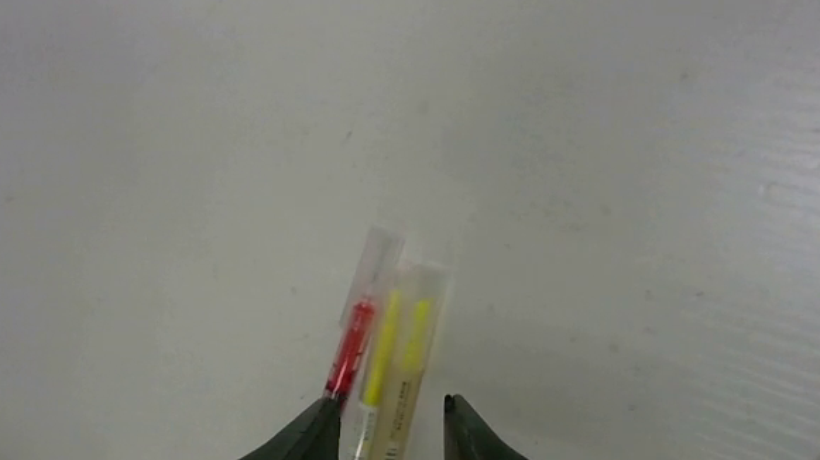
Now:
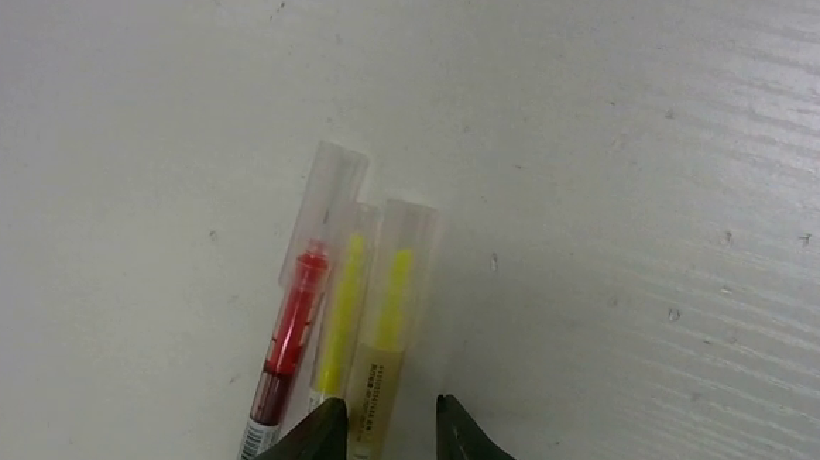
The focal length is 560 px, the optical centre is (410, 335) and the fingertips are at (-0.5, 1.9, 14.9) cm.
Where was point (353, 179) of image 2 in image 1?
[394, 252]
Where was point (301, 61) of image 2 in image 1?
[360, 171]
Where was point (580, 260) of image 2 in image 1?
[555, 309]
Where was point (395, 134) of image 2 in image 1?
[424, 221]
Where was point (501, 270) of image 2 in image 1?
[496, 315]
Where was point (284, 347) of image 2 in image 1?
[342, 372]
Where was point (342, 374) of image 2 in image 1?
[382, 390]
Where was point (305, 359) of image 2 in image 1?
[356, 379]
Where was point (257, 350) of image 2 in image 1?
[321, 374]
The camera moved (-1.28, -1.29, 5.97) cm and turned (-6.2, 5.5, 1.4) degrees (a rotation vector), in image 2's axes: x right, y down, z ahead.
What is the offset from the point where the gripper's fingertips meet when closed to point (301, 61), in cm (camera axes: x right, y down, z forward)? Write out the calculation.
In image 1: (360, 171)
Lens distortion: small
Without the rotation = (360, 171) rotated by (6.2, -5.5, -1.4) degrees = (297, 102)
Parallax in y = 102 - 61 = 41 px
Pixels from centre = 102 - 335 = -233 px
Depth = (focal length × move down - pixels from centre × move ahead) / parallax = (560 × (-1.29) - (-233) × 5.97) / 41 = (-722.4 - (-1391.01)) / 41 = 668.61 / 41 = 16.3 cm
Right of the camera = (x - centre x) × depth / focal length = (301 - 410) × 16.3 / 560 = -3.2 cm
Down from the camera = (y - centre y) × depth / focal length = (61 - 335) × 16.3 / 560 = -8.0 cm
From the fingertips = (right, down, depth) - fingertips = (-3.2, -8.0, 16.3) - (-0.5, 1.9, 14.9) = (-2.7, -9.9, 1.4) cm
Between the fingers? no
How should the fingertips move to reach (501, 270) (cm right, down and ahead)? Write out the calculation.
In image 1: (496, 315)
Lens distortion: small
Without the rotation = (496, 315) rotated by (6.2, -5.5, -1.4) degrees = (441, 253)
Parallax in x = 441 - 501 = -60 px
Pixels from centre = 441 - 410 = 31 px
Depth = (focal length × move right - pixels from centre × move ahead) / parallax = (560 × (-1.28) - 31 × 5.97) / (-60) = (-716.8 - 185.07) / (-60) = -901.87 / (-60) = 15.0 cm
Right of the camera = (x - centre x) × depth / focal length = (501 - 410) × 15.0 / 560 = 2.4 cm
Down from the camera = (y - centre y) × depth / focal length = (270 - 335) × 15.0 / 560 = -1.7 cm
From the fingertips = (right, down, depth) - fingertips = (2.4, -1.7, 15.0) - (-0.5, 1.9, 14.9) = (2.9, -3.6, 0.1) cm
Between the fingers? no
